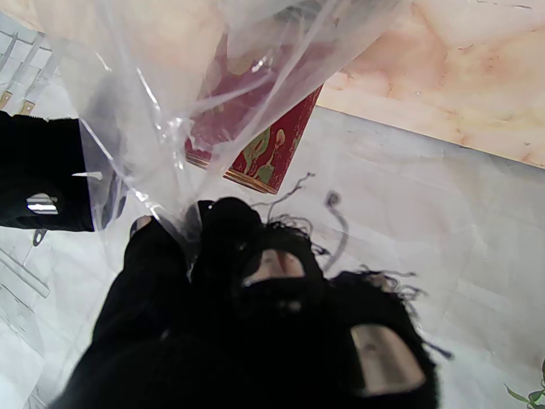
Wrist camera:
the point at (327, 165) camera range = 50 cm
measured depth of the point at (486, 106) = 35 cm
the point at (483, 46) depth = 27 cm
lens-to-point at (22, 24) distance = 70 cm
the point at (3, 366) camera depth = 50 cm
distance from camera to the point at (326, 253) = 46 cm
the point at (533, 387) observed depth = 38 cm
